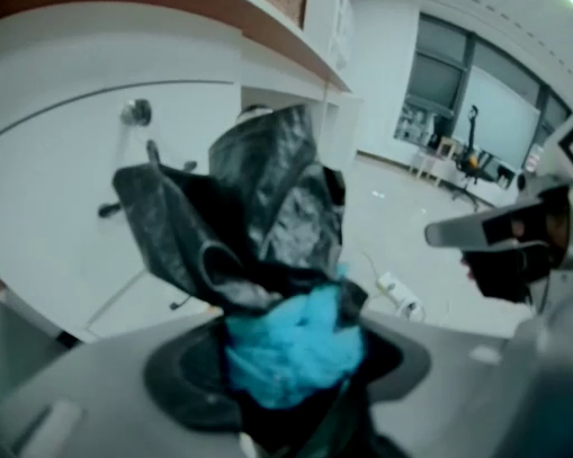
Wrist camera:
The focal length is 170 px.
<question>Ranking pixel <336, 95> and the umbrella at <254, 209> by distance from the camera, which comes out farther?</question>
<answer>Pixel <336, 95></answer>
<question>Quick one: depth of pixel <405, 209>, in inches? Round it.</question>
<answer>49 inches</answer>
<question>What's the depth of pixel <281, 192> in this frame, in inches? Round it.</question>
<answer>3 inches</answer>
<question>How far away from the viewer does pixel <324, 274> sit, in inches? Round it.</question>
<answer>3 inches</answer>
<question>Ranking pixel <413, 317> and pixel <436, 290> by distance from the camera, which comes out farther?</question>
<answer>Pixel <436, 290></answer>
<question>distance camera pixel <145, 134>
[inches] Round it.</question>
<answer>5 inches</answer>
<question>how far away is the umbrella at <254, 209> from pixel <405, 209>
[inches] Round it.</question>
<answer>61 inches</answer>
